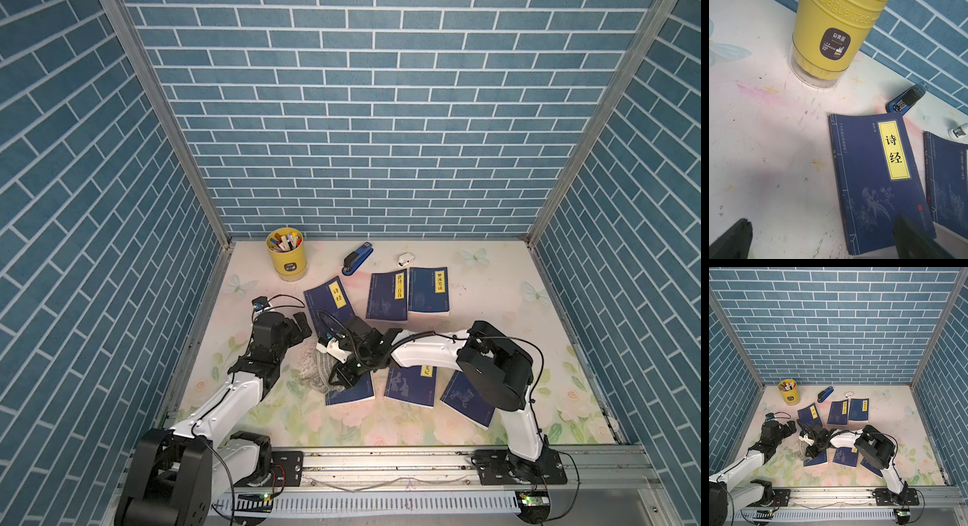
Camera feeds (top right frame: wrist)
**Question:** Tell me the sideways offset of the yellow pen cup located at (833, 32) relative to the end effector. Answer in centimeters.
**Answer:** right 1.4

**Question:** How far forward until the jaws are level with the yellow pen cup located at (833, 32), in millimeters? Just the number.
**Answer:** 168

